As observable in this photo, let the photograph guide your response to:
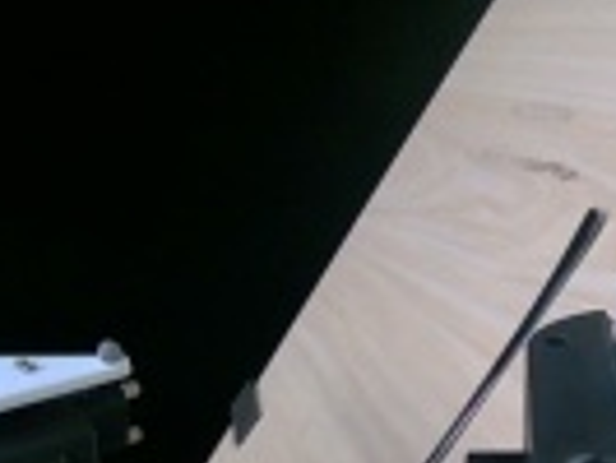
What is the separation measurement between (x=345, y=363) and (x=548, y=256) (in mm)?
146

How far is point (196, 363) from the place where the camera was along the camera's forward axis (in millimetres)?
1172

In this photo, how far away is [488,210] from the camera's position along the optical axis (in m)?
0.42

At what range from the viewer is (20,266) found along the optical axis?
44.31 inches

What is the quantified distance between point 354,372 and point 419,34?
2.556 feet

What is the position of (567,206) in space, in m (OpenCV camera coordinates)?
(0.095, -0.010, 0.359)

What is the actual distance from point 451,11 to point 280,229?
0.32 metres

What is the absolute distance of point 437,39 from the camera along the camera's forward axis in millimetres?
1174

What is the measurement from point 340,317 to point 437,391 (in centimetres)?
13.8

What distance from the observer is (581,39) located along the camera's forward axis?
1.408ft

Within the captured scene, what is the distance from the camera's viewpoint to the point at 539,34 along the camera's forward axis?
0.47 metres

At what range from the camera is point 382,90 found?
117.4cm

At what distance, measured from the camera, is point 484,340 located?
1.190 feet

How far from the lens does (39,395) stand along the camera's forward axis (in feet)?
1.07

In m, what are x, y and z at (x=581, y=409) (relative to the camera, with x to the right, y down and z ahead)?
(0.025, 0.016, 0.090)

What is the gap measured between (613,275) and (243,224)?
87.1 centimetres

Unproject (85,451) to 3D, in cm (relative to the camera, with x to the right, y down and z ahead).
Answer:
(-6.8, 7.0, 33.2)

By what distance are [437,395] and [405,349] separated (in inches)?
1.95
